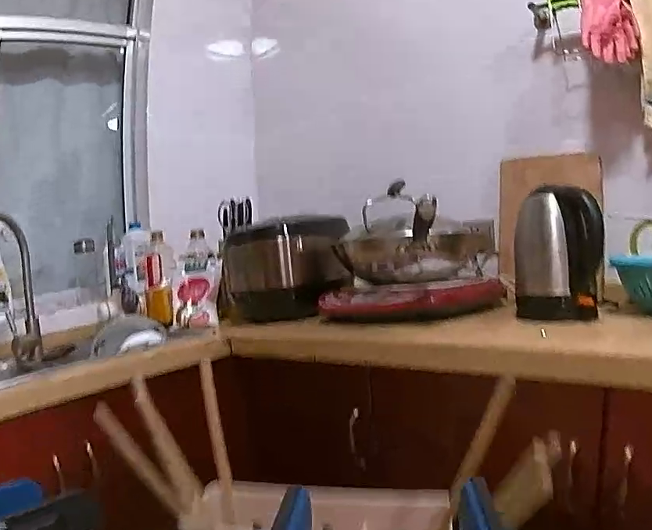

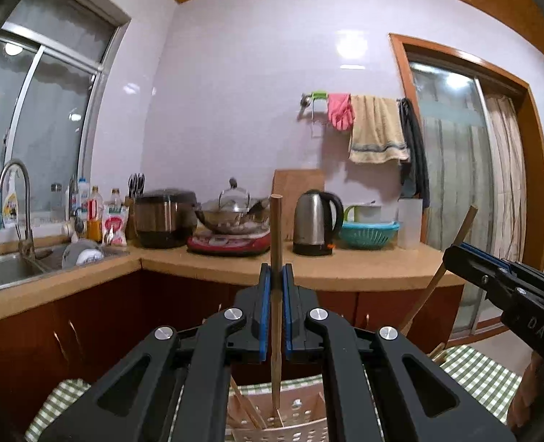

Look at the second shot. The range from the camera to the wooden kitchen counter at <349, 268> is 0.6 meters.
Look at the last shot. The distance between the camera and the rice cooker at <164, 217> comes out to 0.8 meters.
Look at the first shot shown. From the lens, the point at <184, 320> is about 1.2 meters away.
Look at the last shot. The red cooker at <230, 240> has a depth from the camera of 0.8 meters.
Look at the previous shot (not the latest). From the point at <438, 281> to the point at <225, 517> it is 0.7 meters.
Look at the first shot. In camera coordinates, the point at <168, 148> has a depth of 1.5 meters.
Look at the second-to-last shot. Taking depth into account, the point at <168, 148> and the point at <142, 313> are 0.6 meters apart.
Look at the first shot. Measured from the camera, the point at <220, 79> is 1.7 meters away.
